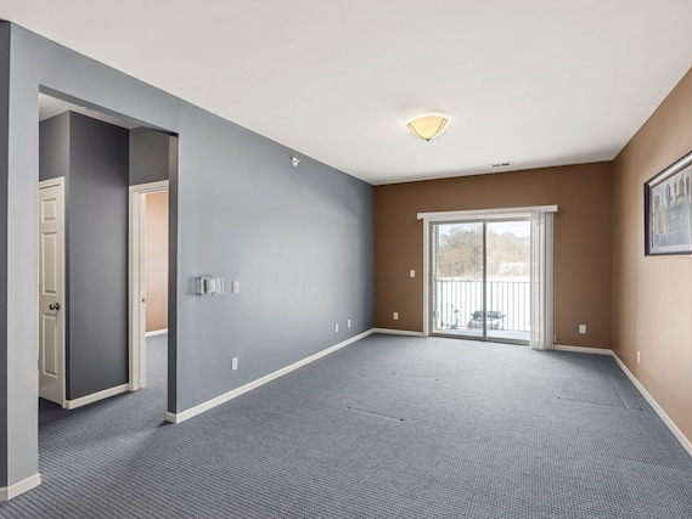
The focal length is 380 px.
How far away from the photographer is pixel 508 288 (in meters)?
6.02

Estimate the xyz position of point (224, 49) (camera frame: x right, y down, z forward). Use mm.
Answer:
(-781, -1356, 2494)

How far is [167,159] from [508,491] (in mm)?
3918

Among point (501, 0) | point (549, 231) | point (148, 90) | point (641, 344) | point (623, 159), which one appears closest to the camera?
point (501, 0)

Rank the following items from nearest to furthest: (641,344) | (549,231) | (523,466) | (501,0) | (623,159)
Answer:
1. (501,0)
2. (523,466)
3. (641,344)
4. (623,159)
5. (549,231)

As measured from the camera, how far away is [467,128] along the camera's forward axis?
3892 millimetres

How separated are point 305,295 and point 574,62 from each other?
12.0 ft

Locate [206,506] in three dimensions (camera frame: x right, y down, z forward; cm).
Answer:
(-77, 136, 213)

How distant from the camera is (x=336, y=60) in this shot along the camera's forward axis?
2.60 metres

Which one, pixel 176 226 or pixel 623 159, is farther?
pixel 623 159

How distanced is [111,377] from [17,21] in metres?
3.07

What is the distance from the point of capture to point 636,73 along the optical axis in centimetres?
272

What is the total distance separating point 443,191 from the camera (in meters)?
6.30

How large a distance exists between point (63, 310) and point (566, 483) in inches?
167

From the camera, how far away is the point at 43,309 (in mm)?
3830

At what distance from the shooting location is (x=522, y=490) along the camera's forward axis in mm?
2196

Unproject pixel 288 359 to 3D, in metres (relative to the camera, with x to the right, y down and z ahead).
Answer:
(-0.68, 1.19, 4.61)

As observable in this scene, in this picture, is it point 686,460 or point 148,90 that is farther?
point 148,90

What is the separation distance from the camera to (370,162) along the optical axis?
531 cm

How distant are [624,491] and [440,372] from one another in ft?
7.82

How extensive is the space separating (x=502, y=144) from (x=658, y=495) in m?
3.55

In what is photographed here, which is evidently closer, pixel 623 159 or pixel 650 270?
pixel 650 270

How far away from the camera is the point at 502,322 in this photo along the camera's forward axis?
20.0 feet
